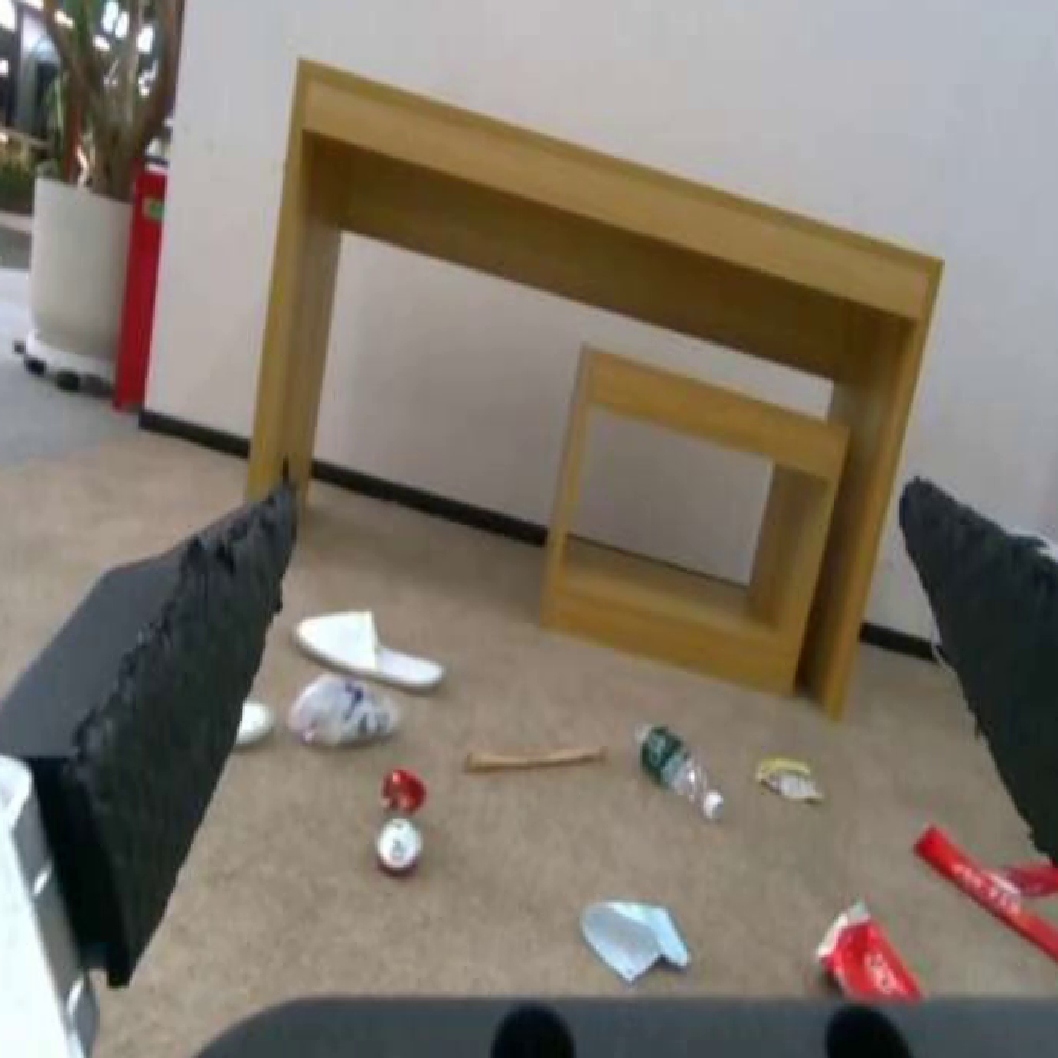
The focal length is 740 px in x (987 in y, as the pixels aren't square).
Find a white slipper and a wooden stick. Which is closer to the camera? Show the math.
White slipper: pixel (339, 640), depth ≈ 119.7 cm
Wooden stick: pixel (481, 763), depth ≈ 103.7 cm
Depths: 103.7 < 119.7
Answer: wooden stick
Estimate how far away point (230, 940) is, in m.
0.682
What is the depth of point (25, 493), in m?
1.463
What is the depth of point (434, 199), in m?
1.729
